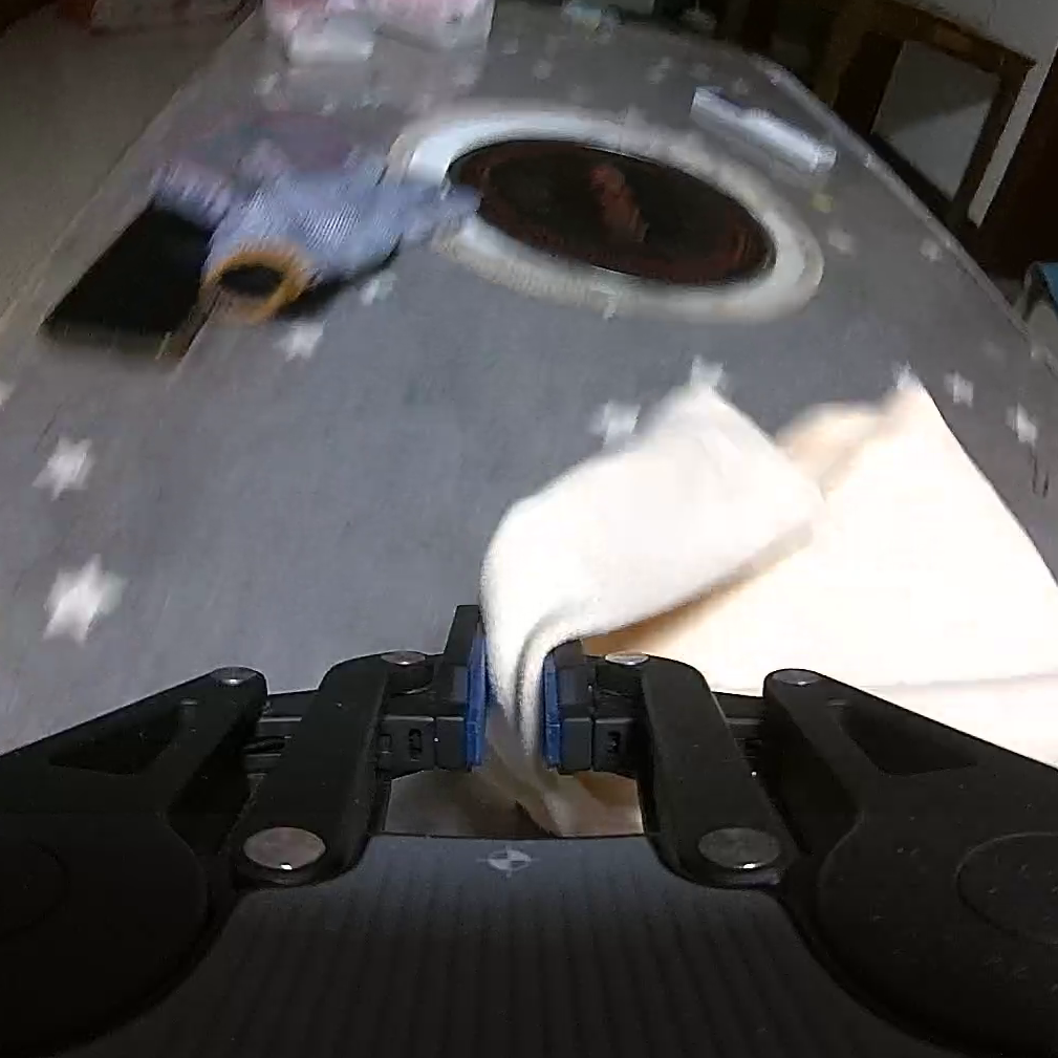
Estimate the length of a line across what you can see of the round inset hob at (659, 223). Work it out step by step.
True size ≈ 23.7 cm
Edges: (450, 167), (773, 254)
Size in pixels = √((773 − 450)² + (254 − 167)²) = 335 px
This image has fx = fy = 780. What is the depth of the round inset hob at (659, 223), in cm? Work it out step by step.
Distance = focal length × true size ÷ size in pixels = 780 × 23.7 ÷ 335 = 55.2 cm
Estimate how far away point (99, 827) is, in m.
0.06
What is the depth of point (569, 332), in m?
0.40
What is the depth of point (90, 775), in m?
0.07
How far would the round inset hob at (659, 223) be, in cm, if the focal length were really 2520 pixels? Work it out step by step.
Distance = focal length × true size ÷ size in pixels = 2520 × 23.7 ÷ 335 = 178.3 cm
